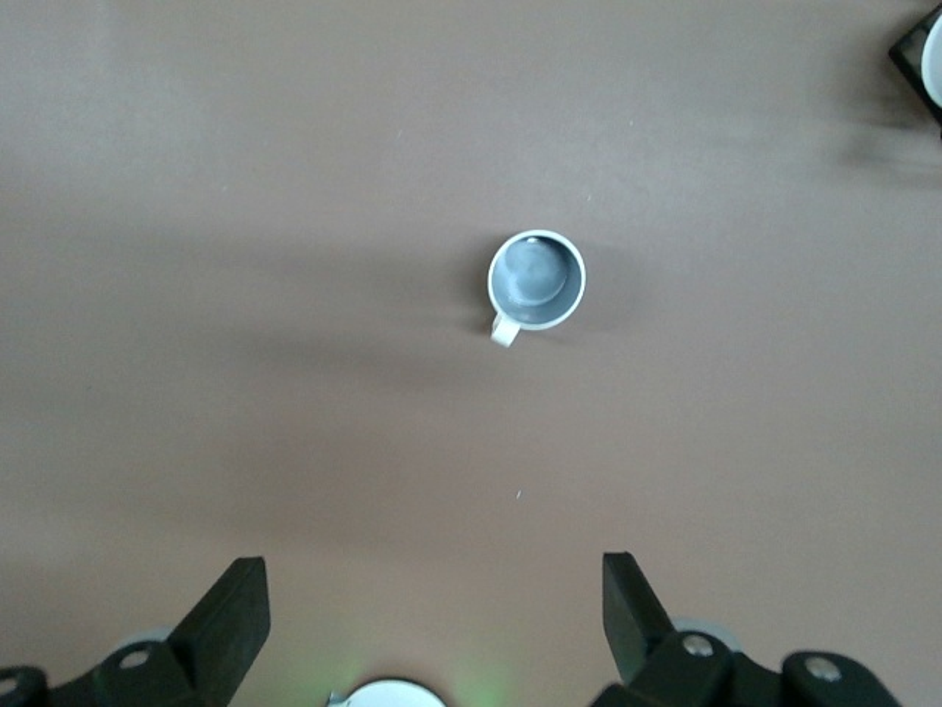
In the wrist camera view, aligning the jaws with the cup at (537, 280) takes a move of 78 mm to the right and 87 mm up.
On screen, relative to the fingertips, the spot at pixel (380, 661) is lower.
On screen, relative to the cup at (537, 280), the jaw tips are lower.
